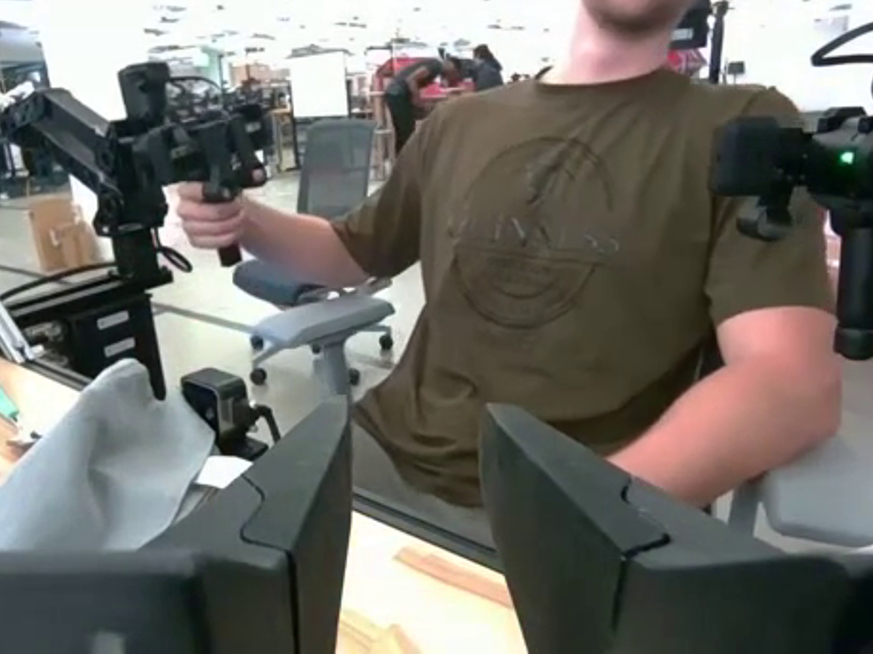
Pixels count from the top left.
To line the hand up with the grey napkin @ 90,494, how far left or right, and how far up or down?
left by 0.172 m, down by 0.170 m
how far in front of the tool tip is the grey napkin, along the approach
0.212 m
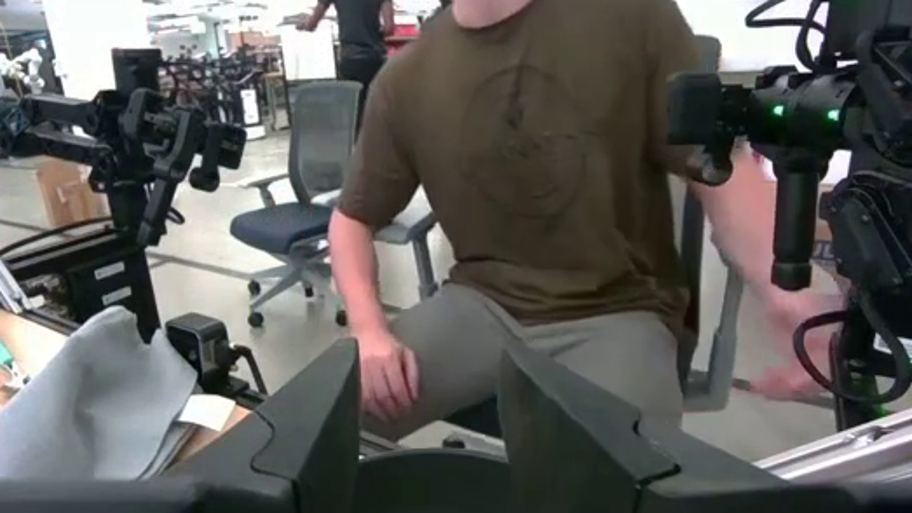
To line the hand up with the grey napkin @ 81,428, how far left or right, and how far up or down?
left by 0.204 m, down by 0.169 m
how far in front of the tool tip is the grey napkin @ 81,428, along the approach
0.210 m
